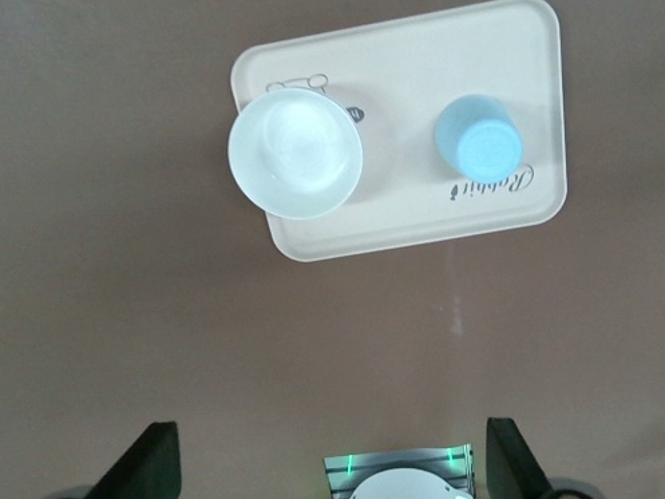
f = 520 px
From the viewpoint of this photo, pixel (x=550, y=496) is 10.5 cm away.
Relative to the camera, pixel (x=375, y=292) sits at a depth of 57.6 cm.
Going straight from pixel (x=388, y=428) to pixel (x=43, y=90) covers 53.1 cm.
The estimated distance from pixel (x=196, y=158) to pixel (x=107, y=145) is 8.8 cm.
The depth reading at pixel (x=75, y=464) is 70.0 cm.
